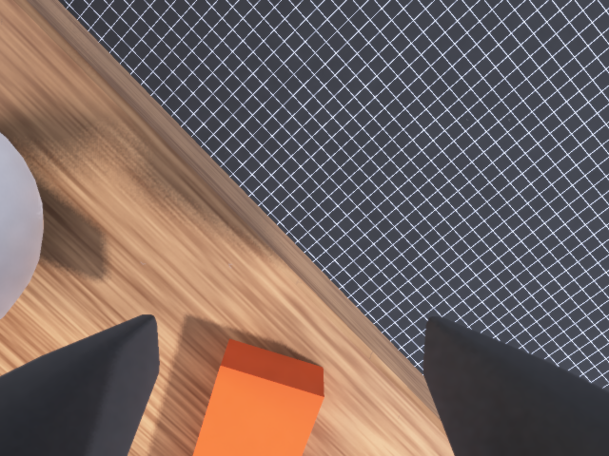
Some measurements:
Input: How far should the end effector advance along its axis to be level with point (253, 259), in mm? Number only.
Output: 25
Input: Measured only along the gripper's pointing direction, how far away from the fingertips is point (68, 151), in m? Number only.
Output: 0.026
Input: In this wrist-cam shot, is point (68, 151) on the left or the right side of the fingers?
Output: left
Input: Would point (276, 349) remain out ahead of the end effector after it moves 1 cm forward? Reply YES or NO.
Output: YES.
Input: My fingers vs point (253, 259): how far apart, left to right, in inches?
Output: 0.4 left
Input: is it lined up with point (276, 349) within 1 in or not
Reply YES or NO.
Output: YES.
